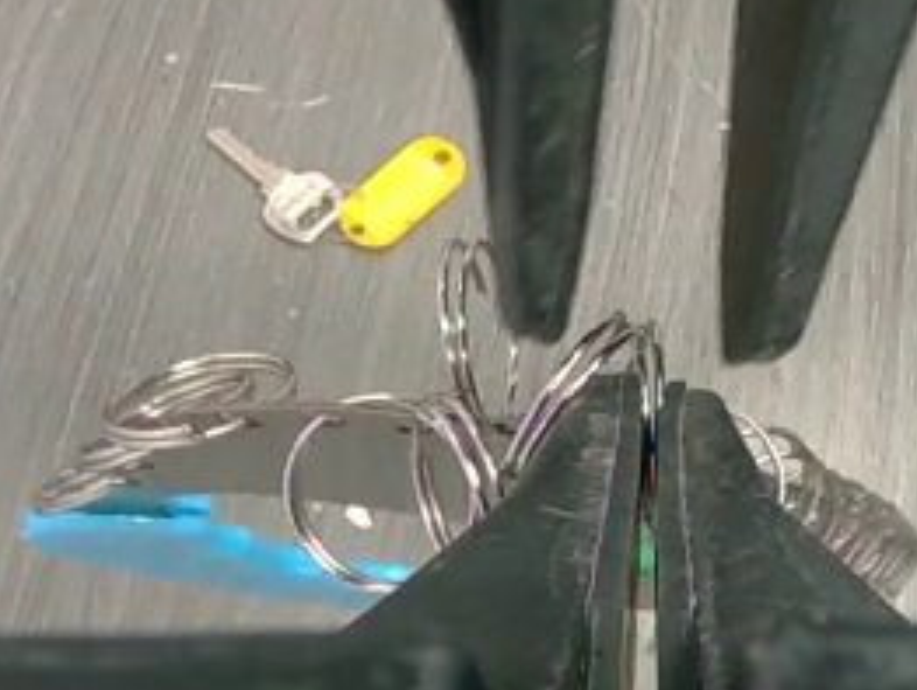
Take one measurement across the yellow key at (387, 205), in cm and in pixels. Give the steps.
True size ~ 4.8 cm
Edges: (347, 240), (454, 148)
Size in pixels = sqrt((454 - 347)**2 + (240 - 148)**2) = 141 px
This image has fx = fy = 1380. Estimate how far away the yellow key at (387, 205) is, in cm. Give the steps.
Depth = focal length * true size / size in pixels = 1380 * 4.8 / 141 = 47.0 cm
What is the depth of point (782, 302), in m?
0.136
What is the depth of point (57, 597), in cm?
38.9
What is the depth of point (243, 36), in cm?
47.5
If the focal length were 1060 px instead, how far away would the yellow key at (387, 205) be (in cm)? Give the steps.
Depth = focal length * true size / size in pixels = 1060 * 4.8 / 141 = 36.1 cm
